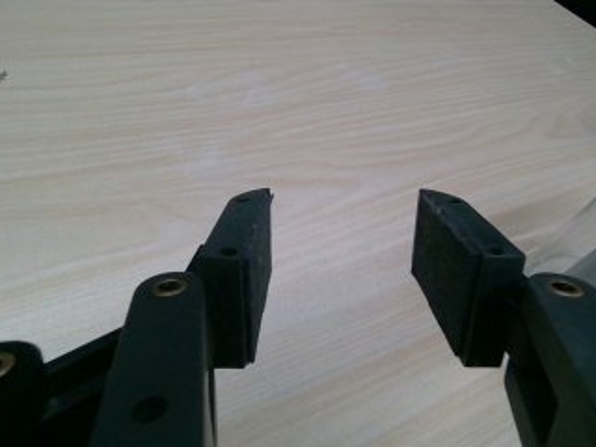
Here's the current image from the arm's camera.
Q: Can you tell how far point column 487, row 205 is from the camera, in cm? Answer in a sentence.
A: The camera's distance to point column 487, row 205 comes out to 26.7 centimeters.
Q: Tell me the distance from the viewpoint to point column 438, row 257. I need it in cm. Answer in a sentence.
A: The camera is separated from point column 438, row 257 by 9.6 centimeters.
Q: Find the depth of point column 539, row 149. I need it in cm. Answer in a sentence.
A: From the look of it, point column 539, row 149 is 32.2 centimeters from the camera.
